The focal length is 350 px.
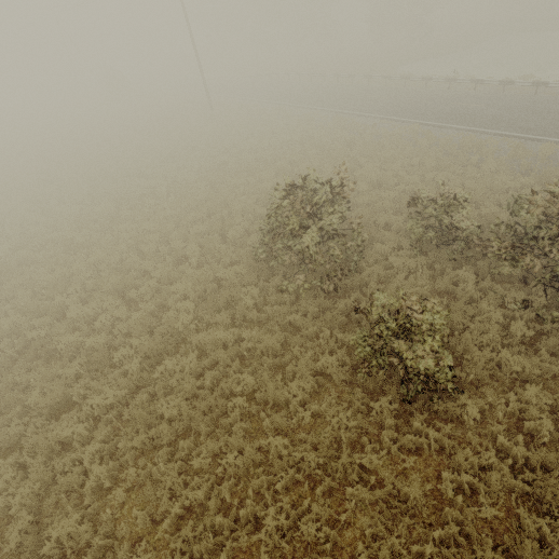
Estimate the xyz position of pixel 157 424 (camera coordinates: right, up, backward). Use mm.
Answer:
(-2609, -3093, -7566)

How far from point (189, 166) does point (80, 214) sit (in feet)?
21.1

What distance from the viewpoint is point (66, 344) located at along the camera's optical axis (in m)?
10.6

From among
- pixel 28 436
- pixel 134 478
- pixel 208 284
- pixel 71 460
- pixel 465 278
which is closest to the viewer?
pixel 134 478

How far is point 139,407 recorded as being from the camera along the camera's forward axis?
819 cm

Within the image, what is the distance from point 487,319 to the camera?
8285 millimetres

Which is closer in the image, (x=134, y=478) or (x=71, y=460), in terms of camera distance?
(x=134, y=478)

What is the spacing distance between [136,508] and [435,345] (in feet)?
21.0

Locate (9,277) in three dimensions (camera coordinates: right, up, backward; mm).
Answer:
(-10300, 86, -13501)

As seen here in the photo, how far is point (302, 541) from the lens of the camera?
19.3 feet

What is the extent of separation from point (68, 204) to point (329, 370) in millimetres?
18360

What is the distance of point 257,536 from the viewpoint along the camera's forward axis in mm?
5540

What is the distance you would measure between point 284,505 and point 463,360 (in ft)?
15.6

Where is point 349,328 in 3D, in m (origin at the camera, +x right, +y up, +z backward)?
(1.88, -1.30, -9.26)

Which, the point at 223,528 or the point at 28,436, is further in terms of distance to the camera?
the point at 28,436

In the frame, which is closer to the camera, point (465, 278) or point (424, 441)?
point (424, 441)

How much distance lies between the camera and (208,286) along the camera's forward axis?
11.3m

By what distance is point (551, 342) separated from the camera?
746cm

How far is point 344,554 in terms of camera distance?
223 inches

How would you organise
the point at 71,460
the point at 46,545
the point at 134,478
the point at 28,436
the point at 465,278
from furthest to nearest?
the point at 465,278 > the point at 28,436 > the point at 71,460 > the point at 134,478 > the point at 46,545
